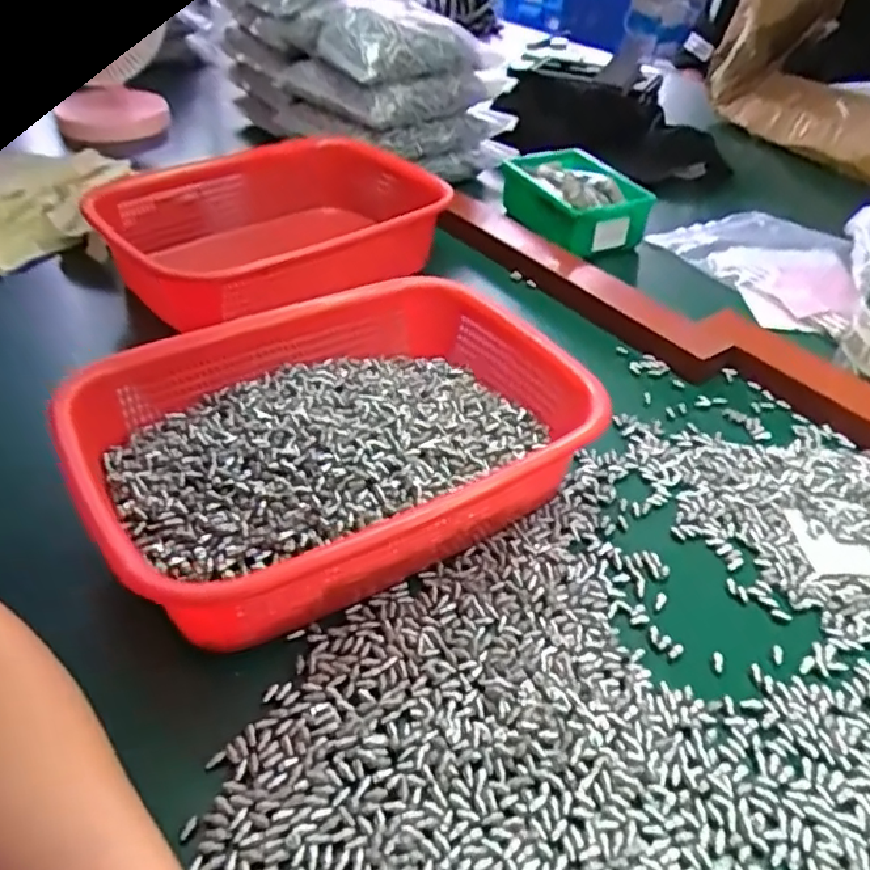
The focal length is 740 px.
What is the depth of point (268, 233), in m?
0.627
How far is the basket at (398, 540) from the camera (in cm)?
44.8
